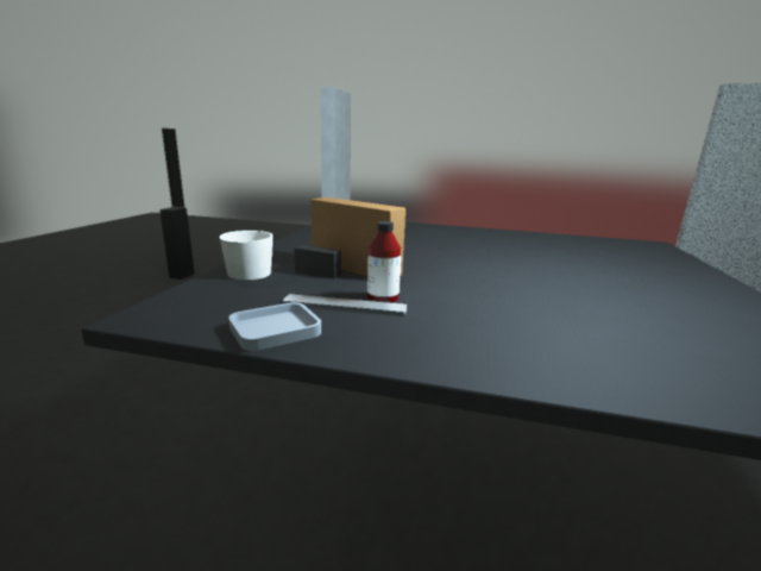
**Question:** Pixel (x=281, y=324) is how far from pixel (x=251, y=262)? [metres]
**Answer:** 0.257m

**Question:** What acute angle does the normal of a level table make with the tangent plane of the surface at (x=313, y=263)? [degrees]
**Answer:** 0°

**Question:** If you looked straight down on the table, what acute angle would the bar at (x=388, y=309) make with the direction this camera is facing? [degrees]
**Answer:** 82°

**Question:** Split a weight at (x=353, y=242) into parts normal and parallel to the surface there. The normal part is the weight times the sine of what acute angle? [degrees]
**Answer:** 0°

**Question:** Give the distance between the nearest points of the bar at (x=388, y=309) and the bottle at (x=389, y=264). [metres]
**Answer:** 0.014m

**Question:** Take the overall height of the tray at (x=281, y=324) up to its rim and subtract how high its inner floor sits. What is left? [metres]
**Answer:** 0.014m

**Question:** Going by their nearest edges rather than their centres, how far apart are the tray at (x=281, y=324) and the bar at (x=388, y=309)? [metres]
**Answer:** 0.030m

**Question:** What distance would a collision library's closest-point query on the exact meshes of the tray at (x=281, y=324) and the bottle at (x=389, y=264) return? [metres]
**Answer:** 0.136m

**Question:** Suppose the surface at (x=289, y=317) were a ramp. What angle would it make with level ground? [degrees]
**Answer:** 2°

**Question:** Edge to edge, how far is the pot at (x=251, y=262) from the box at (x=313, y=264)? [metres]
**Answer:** 0.048m

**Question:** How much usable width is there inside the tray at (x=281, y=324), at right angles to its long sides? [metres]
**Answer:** 0.097m

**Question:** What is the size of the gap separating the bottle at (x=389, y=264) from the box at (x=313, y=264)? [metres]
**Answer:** 0.120m

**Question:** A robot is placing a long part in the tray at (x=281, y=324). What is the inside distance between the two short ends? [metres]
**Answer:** 0.114m

